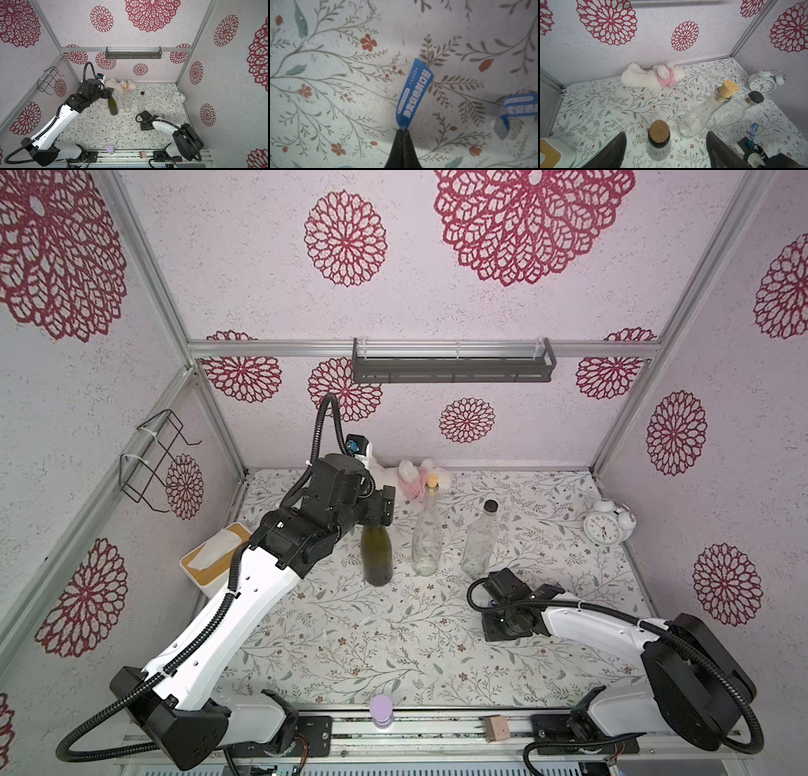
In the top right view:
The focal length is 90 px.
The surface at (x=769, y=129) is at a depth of 44 cm.
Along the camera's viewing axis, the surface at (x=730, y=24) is 56 cm out.
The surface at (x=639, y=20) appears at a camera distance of 40 cm.
